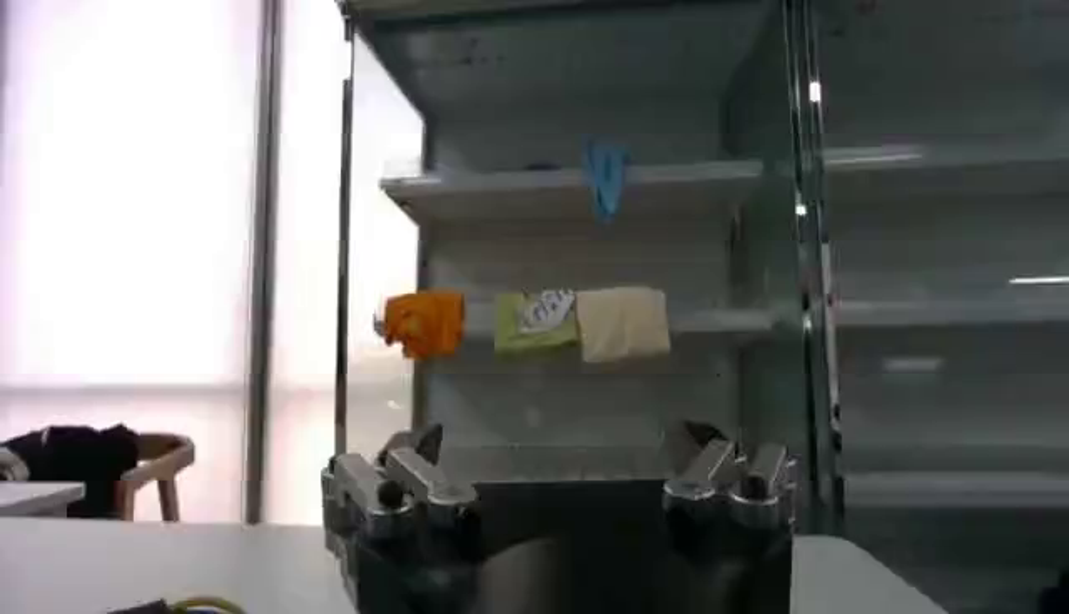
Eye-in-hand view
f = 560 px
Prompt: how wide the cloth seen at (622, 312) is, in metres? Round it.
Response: 0.19

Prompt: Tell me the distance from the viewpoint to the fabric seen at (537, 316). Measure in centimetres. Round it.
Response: 122

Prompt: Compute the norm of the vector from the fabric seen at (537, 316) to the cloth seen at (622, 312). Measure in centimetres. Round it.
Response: 19

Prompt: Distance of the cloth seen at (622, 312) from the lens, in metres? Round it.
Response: 1.20

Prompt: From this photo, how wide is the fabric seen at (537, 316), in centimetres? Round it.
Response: 17

